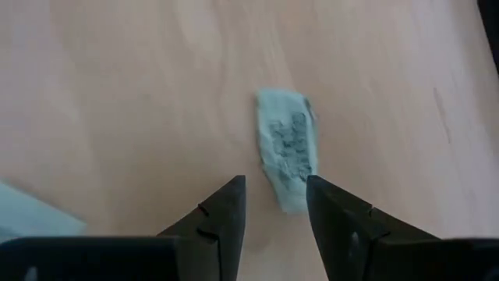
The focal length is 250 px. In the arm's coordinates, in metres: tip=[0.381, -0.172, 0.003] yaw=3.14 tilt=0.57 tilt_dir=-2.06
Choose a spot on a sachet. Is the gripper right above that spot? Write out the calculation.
Sachet: at (288, 147)
Going straight down, the gripper lands at: (269, 184)
Error right in the picture ≈ 0.009 m
Error up in the picture ≈ 0.017 m
Picture right, in the arm's axes = (cos(yaw), sin(yaw)) = (cos(3.14), sin(3.14)) = (-1.000, 0.002)
Picture up, in the arm's axes = (-sin(yaw), cos(yaw)) = (-0.002, -1.000)
Move = error right × picture right + error up × picture up = 0.009 × (-1.000, 0.002) + 0.017 × (-0.002, -1.000) = (-0.009, -0.017) m
Goal = tip + move = (0.381, -0.172) + (-0.009, -0.017) = (0.372, -0.189) m
Distance to move = √((-0.009)² + (-0.017)²) = 0.019 m
Lined up (within 0.02 m)? 0.019 < 0.02, so yes
